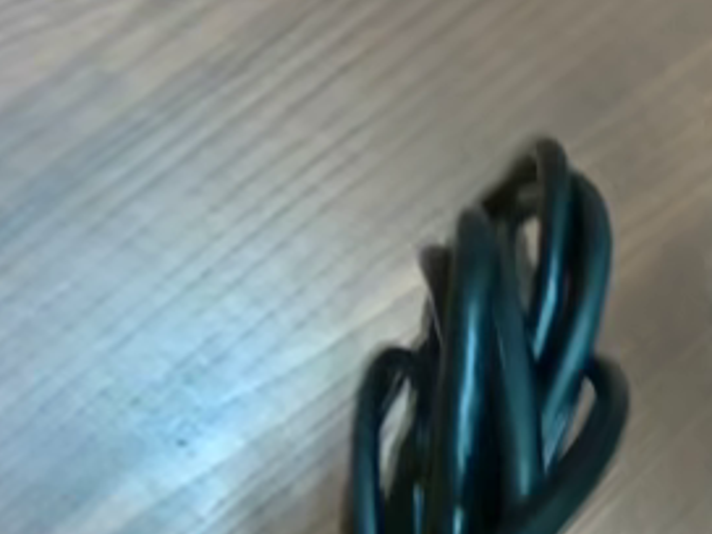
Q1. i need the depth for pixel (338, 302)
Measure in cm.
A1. Roughly 27.7 centimetres.

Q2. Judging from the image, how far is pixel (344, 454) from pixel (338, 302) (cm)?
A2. Roughly 4.8 centimetres.

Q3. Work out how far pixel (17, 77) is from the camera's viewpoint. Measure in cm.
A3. Roughly 28.1 centimetres.

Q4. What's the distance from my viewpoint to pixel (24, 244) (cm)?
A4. Roughly 26.4 centimetres.

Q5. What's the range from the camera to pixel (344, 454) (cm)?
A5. Roughly 26.0 centimetres.

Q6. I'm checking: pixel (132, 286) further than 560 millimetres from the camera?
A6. No.

